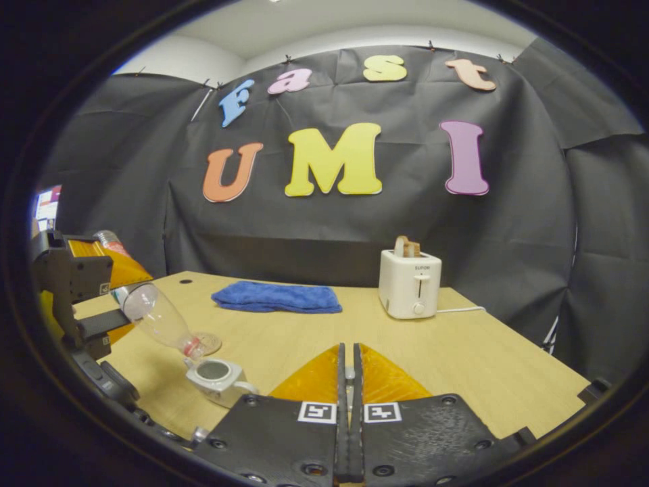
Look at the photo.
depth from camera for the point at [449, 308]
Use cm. 54.6
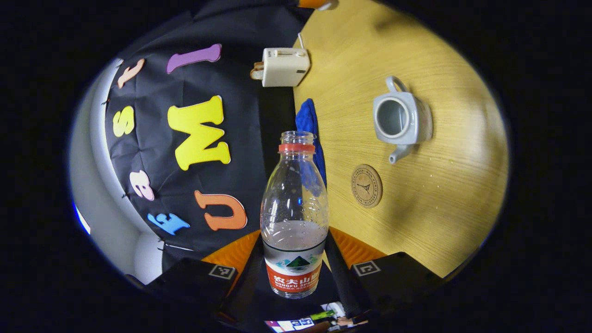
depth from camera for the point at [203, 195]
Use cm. 62.8
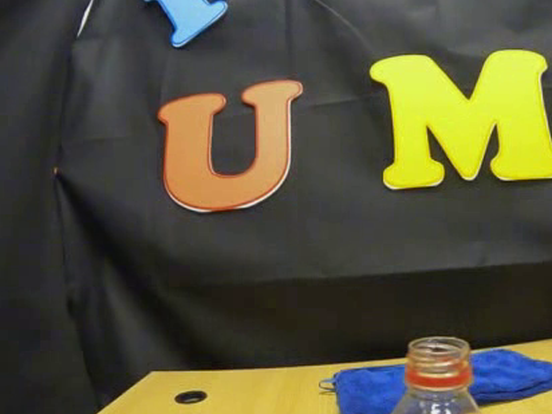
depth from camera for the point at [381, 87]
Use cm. 73.6
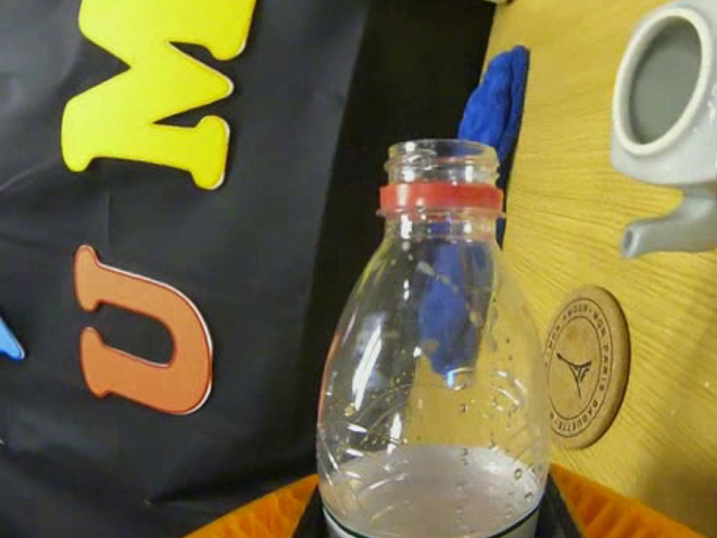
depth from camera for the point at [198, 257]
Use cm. 69.2
